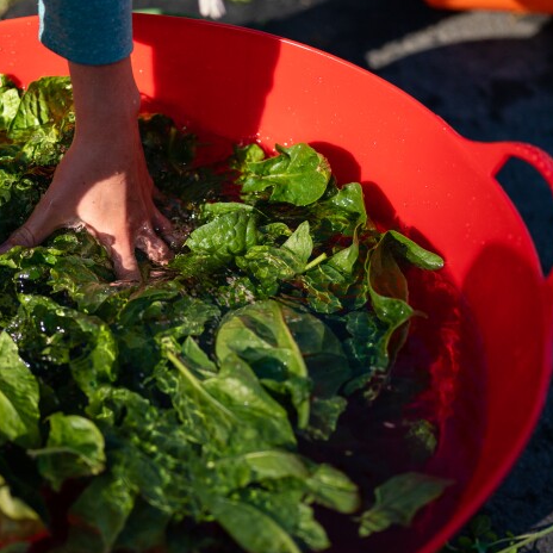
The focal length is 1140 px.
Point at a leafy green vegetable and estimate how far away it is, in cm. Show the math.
Location: (399, 501)
Opposite edges: (359, 528), (445, 479)
Size in the image = √((445 − 359)² + (528 − 479)²) = 99 px
Physical size ≈ 6.1 cm
Depth = focal length × physical size ÷ size in the image = 1140 × 6.1 ÷ 99 = 70.2 cm
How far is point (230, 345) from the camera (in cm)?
78.0
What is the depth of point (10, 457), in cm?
75.5
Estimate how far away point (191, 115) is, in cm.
100.1
